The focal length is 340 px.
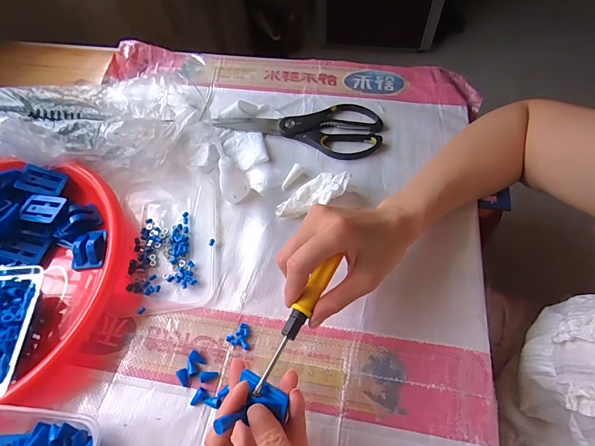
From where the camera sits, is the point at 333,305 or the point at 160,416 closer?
the point at 333,305

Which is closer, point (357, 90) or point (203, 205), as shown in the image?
point (203, 205)

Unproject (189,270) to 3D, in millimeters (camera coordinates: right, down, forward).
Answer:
(-116, 51, 367)

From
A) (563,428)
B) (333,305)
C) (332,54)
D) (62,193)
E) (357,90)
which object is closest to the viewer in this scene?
(333,305)

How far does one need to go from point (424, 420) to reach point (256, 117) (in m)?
0.410

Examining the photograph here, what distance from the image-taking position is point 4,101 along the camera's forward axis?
0.440m

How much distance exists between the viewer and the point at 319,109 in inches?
18.82

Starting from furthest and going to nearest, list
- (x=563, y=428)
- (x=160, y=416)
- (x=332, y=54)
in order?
(x=332, y=54)
(x=563, y=428)
(x=160, y=416)

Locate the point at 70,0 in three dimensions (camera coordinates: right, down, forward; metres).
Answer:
(-0.571, -0.560, 0.859)

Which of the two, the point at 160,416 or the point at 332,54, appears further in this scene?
the point at 332,54

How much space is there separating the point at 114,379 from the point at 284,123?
35.4 cm

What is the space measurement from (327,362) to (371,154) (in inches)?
10.15

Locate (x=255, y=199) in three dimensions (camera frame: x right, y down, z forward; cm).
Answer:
(-5.1, -2.9, 41.6)

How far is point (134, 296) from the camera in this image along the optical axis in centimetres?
35.9

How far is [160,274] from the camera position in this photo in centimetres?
37.3

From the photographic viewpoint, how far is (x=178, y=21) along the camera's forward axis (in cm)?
131.6

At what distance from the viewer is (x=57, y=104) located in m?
0.444

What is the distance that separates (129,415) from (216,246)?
17.7cm

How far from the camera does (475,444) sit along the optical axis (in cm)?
28.2

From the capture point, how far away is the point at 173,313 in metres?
0.351

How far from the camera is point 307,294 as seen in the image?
0.280 metres

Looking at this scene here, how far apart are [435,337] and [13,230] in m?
0.456

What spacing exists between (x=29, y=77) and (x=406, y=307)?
0.694 metres
